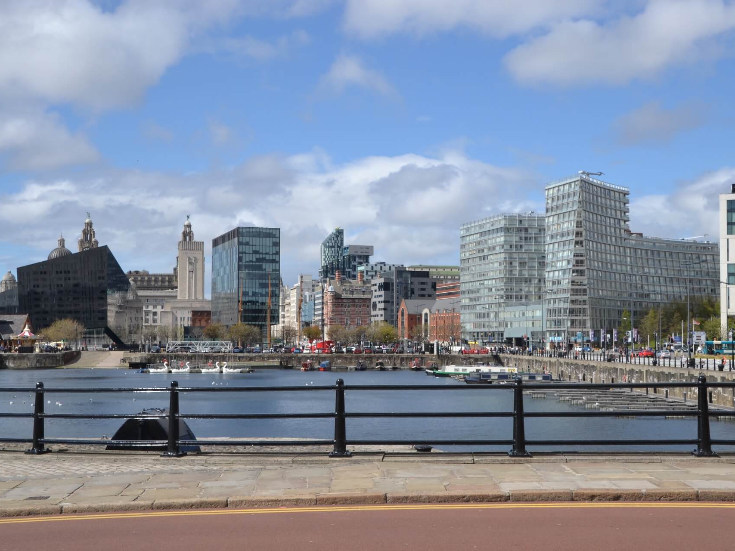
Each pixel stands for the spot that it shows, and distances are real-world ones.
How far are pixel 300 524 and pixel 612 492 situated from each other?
14.8 ft

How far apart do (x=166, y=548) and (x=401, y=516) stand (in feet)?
10.2

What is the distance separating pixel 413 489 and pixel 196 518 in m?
3.14

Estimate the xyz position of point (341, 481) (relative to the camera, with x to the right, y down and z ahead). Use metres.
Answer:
(-0.41, 3.21, 12.56)

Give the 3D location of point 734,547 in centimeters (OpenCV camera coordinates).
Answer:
(406, 301, 888)

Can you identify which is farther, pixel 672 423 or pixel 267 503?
pixel 672 423

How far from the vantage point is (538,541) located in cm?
924

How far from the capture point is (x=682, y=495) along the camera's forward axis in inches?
445

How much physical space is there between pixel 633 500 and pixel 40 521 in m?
8.12

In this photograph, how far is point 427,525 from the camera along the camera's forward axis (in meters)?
10.1

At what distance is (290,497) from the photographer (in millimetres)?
11376

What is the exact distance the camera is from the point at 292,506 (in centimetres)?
1127

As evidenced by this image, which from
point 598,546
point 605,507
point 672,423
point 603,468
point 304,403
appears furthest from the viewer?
point 304,403

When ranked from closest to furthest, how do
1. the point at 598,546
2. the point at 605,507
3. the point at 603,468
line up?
the point at 598,546 < the point at 605,507 < the point at 603,468

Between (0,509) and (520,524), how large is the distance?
22.9 ft

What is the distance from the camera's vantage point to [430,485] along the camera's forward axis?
1213 centimetres

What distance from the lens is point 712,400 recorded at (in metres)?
68.5

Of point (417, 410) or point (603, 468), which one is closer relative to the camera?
point (603, 468)

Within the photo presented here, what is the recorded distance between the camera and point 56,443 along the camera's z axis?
54.6 ft

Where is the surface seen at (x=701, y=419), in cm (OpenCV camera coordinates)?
(587, 252, 1411)

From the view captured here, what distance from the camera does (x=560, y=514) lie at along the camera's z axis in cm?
1057

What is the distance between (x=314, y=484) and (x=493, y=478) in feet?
9.15

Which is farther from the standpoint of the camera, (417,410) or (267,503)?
(417,410)
